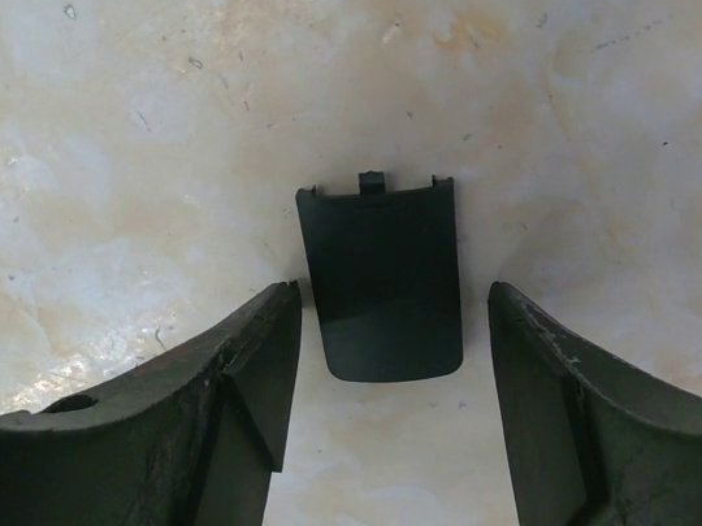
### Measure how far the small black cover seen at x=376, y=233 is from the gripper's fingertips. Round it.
2 centimetres

